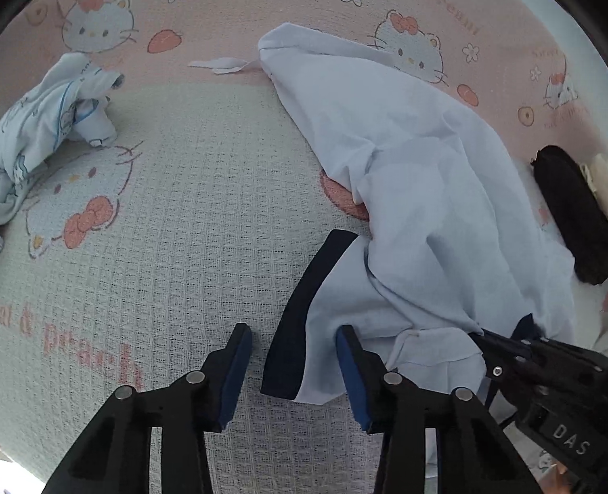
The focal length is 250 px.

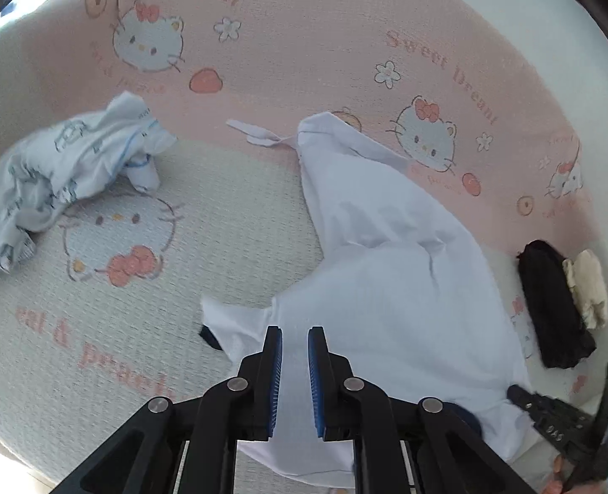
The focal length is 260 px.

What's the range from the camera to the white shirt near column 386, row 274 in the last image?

21 cm

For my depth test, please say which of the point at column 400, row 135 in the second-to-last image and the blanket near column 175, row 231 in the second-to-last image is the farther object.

the point at column 400, row 135 in the second-to-last image

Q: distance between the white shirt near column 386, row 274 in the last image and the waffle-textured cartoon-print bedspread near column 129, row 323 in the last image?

21 cm

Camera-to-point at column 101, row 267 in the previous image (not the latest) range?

12 cm

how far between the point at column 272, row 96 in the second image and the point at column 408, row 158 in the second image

29 cm

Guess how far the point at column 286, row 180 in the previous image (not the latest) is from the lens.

18 cm

